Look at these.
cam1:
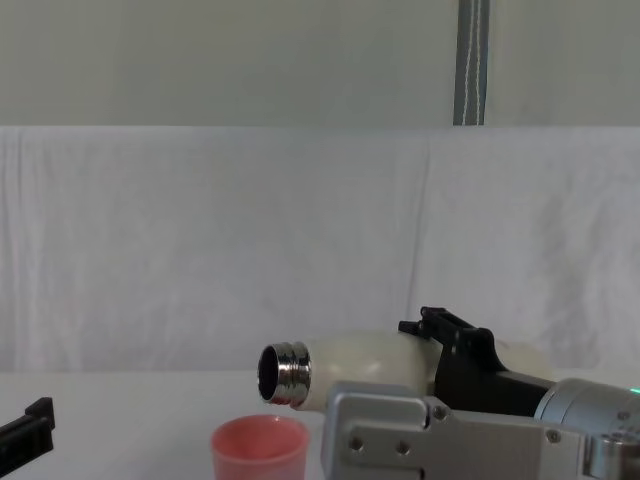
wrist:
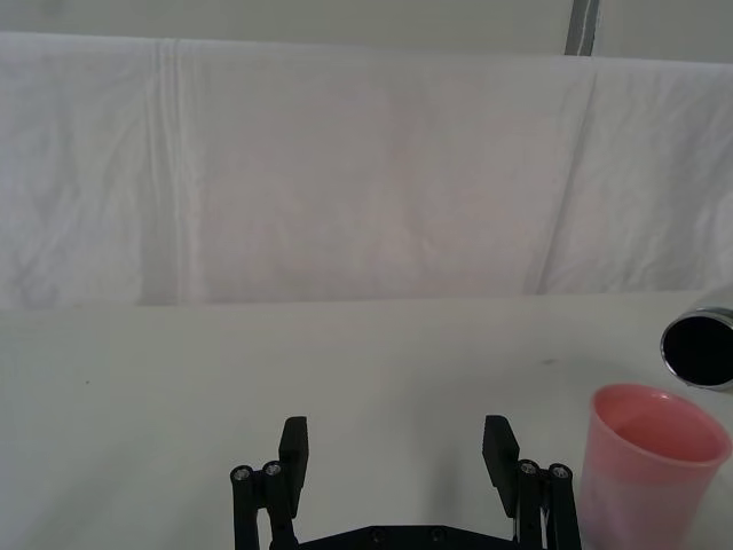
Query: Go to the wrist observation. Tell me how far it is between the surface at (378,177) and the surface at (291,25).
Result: roughly 22.1 cm
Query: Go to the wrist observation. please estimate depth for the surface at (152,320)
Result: roughly 53.1 cm
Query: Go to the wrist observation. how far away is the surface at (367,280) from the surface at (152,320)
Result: roughly 27.3 cm
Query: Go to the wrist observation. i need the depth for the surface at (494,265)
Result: roughly 64.7 cm
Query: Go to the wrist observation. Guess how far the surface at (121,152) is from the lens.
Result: roughly 52.0 cm
